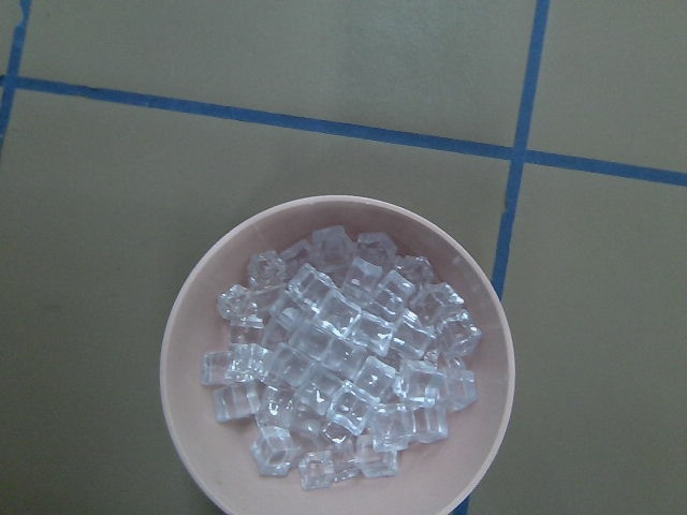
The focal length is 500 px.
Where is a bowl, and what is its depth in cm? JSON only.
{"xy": [442, 471], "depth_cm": 30.6}
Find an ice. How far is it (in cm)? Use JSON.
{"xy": [275, 451], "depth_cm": 32.6}
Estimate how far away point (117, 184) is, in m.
0.389
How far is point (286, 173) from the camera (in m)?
0.384
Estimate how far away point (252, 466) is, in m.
0.323
